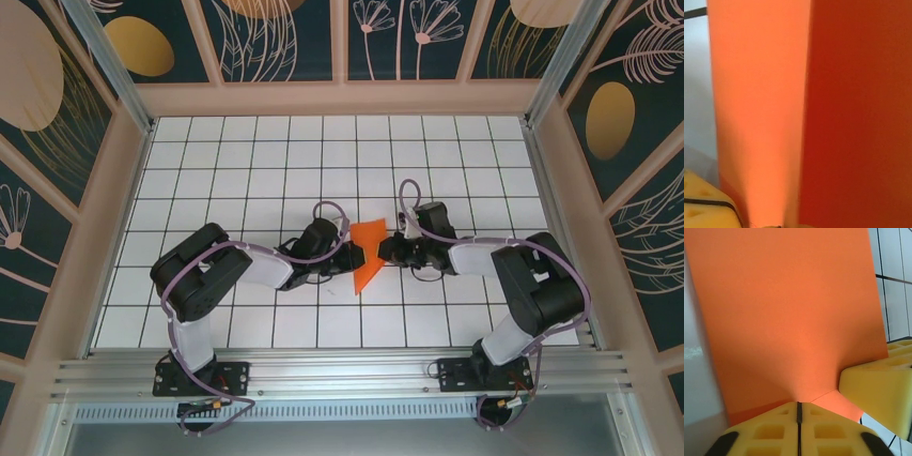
Calculate the distance from the orange paper seen at (826, 91) to the surface at (724, 60). (Unit: cm) Answer in JSON. -> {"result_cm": 5.9}
At what distance from the camera does the surface at (817, 221) appear, in cm? Answer in JSON. -> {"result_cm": 10.0}
What's the z-distance of the orange paper seen at (826, 91) from the camera, in cm? Answer in JSON. -> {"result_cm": 9.4}
how far away is the surface at (724, 60) from the camera in this shot
(Unit: cm) Answer in JSON. -> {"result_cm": 13.4}
How far away does the surface at (871, 225) sit from the point where this was shot, in cm? Answer in JSON. -> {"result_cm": 9.2}
Estimate the distance from the camera to the surface at (698, 88). (Unit: cm) Answer in JSON. -> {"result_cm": 15.9}
Find which of the surface at (891, 13) and the surface at (746, 35) lies farther from the camera. Answer in JSON. -> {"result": "surface at (746, 35)"}
